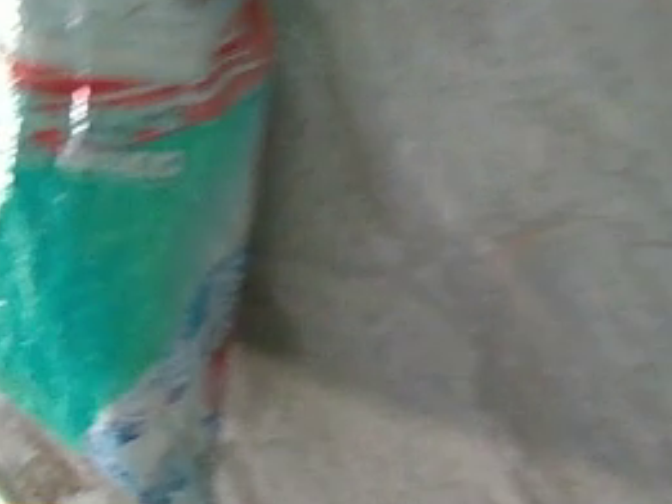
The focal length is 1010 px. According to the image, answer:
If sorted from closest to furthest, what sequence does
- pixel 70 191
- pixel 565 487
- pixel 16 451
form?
pixel 70 191 → pixel 565 487 → pixel 16 451

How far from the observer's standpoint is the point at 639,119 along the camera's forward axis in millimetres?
150

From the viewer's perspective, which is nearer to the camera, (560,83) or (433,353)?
(560,83)

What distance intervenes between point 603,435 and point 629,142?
50mm

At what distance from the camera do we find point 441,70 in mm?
162

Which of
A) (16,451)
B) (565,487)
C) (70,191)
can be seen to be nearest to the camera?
(70,191)

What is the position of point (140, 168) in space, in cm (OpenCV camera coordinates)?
(-2.6, -1.1, 13.6)

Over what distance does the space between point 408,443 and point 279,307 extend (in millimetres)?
34

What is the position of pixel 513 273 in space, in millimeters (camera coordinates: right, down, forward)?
(30, 3, 167)

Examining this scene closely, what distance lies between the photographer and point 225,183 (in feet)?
0.48

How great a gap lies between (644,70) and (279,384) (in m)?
0.09

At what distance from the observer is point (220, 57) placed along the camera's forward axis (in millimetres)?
135

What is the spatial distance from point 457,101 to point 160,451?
0.238 ft

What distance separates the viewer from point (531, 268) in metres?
0.17

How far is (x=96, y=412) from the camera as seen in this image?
157mm

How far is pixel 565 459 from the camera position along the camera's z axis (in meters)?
0.17

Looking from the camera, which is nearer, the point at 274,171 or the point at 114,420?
the point at 114,420

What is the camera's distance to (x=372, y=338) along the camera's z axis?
0.18 metres

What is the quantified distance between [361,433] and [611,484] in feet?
0.15

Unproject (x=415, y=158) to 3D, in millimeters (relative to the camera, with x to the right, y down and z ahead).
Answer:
(14, -16, 168)

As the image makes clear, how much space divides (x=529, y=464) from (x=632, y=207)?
0.164ft

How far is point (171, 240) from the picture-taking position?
144 millimetres

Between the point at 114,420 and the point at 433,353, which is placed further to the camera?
the point at 433,353
